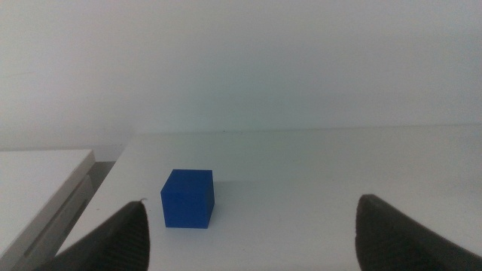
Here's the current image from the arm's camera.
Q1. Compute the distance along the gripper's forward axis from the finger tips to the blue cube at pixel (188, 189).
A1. 23.9cm ahead.

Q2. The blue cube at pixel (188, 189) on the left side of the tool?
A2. Yes

